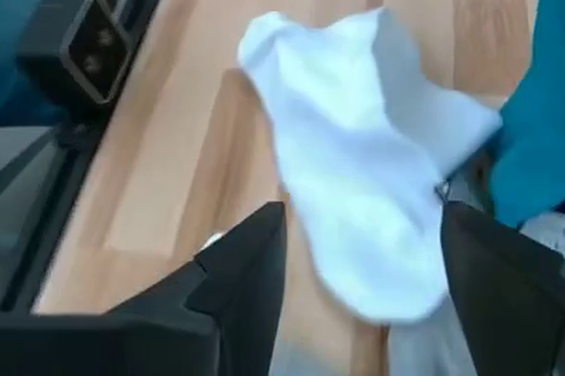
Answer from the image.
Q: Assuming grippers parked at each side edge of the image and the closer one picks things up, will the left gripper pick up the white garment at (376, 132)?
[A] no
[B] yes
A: A
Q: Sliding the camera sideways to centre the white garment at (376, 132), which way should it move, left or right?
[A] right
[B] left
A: A
